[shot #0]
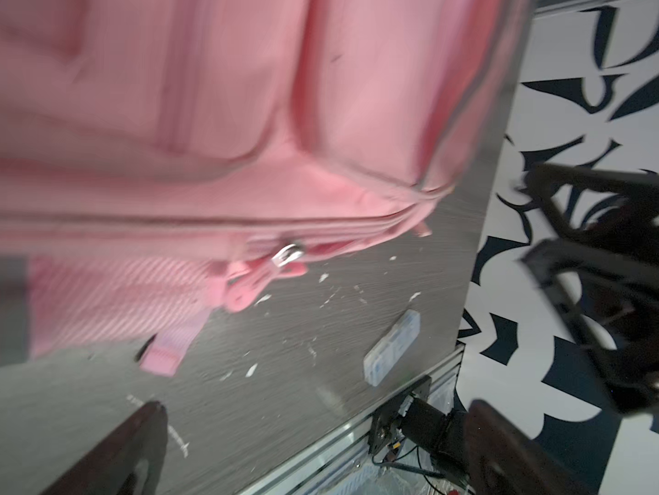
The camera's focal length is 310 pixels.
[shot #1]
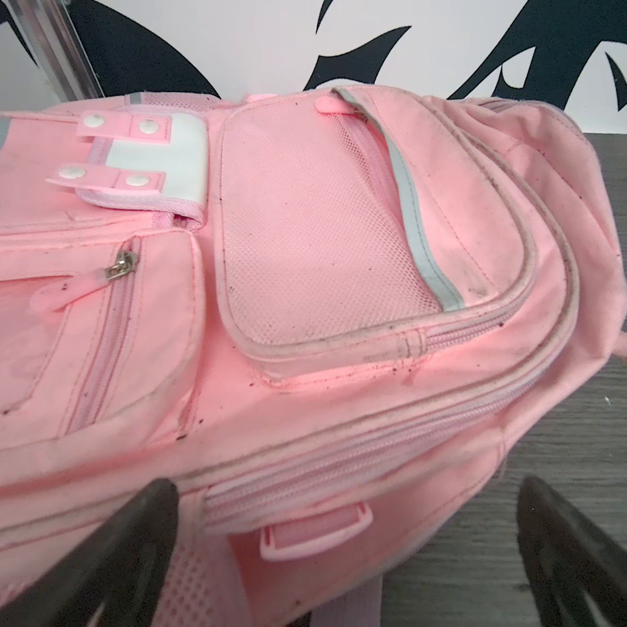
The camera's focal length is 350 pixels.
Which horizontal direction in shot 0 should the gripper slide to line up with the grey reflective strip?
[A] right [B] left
B
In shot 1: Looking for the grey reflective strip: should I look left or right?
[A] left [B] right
B
